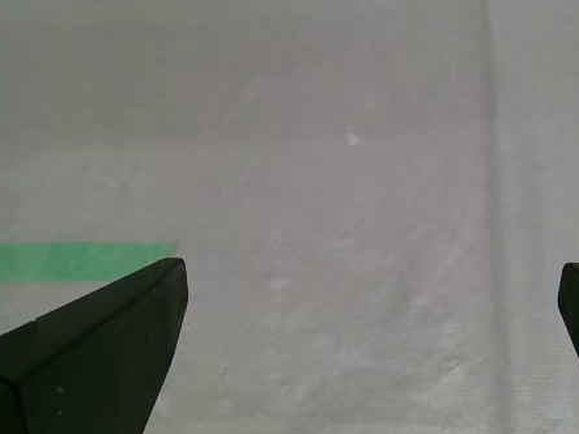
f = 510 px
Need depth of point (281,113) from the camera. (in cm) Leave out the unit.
26.7
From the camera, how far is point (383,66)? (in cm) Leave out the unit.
26.6
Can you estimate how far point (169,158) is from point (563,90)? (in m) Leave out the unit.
0.215
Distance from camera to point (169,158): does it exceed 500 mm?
no
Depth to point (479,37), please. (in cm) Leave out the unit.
26.4
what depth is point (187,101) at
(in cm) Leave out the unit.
26.9
